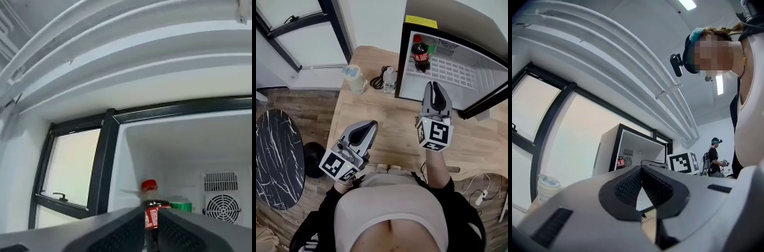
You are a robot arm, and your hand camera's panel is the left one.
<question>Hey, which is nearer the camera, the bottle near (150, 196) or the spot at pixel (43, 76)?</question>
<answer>bottle near (150, 196)</answer>
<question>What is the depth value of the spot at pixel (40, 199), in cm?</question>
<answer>118.2</answer>
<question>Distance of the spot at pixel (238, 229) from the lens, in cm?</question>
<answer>4.6</answer>
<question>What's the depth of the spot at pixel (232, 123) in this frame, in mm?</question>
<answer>166</answer>
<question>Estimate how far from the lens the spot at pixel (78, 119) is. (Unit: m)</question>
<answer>1.473</answer>
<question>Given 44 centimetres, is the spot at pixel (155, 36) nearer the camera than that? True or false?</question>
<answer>False.</answer>
